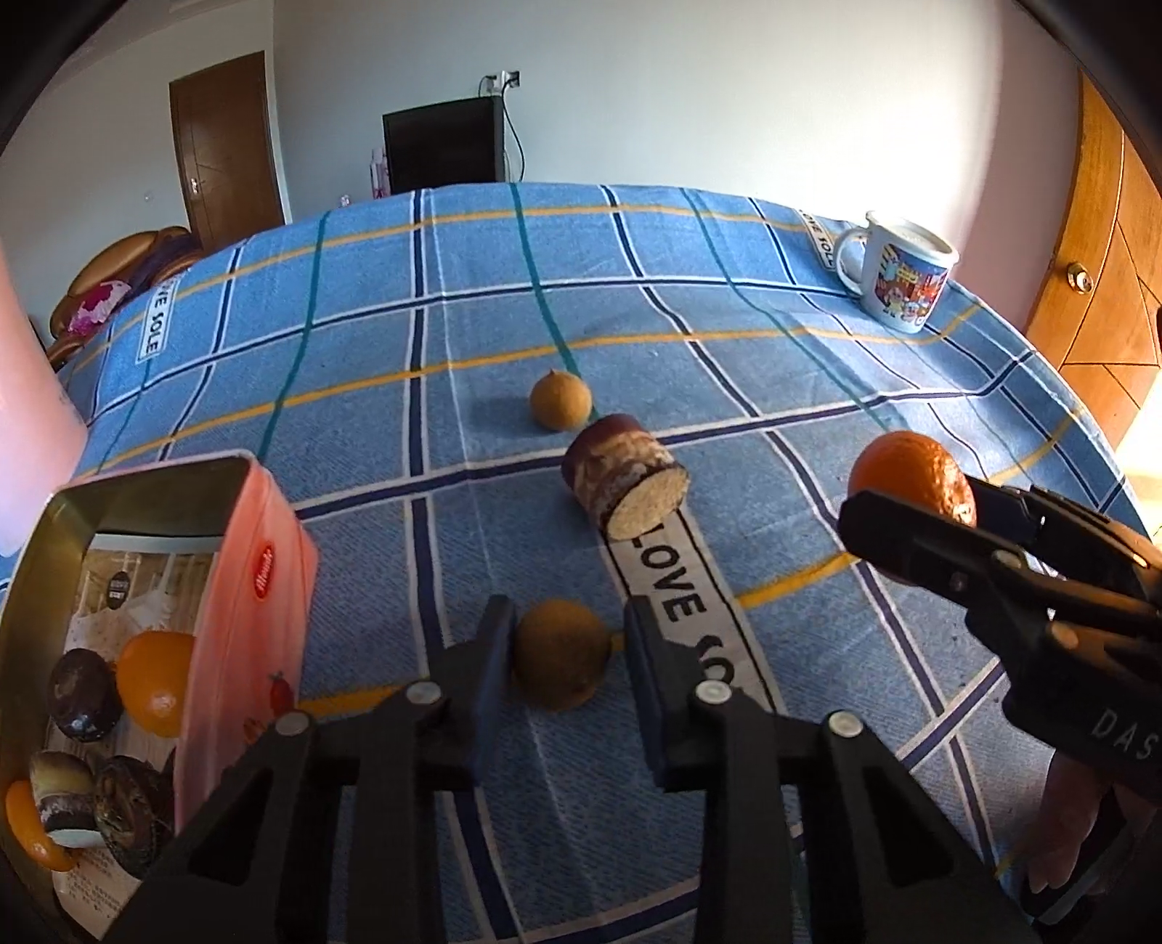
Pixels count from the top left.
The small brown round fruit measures 25 millimetres across.
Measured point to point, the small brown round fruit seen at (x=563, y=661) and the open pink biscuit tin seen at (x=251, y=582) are 84 millimetres apart.
